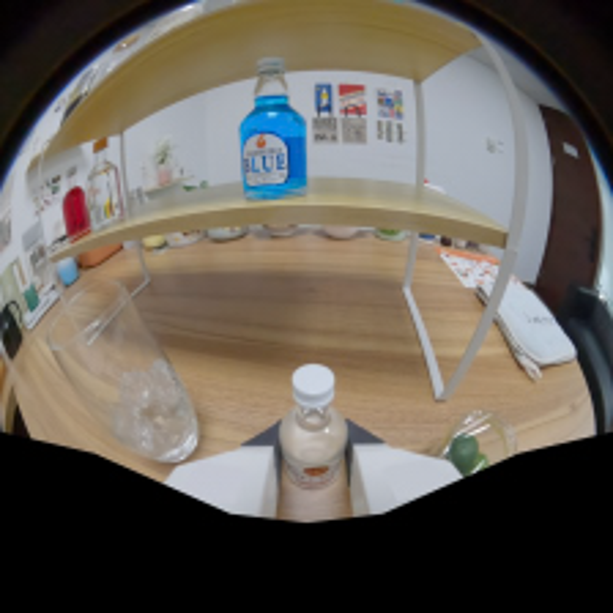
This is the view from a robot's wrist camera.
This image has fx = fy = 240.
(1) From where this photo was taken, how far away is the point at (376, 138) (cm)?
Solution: 141.6 centimetres.
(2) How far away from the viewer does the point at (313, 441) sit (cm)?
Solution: 9.8 centimetres.
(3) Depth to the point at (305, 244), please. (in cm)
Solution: 50.8 centimetres.
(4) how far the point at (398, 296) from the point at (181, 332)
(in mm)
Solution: 301 millimetres.
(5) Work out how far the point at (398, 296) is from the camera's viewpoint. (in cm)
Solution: 32.9 centimetres.
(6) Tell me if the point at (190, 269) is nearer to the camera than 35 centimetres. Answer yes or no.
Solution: No.
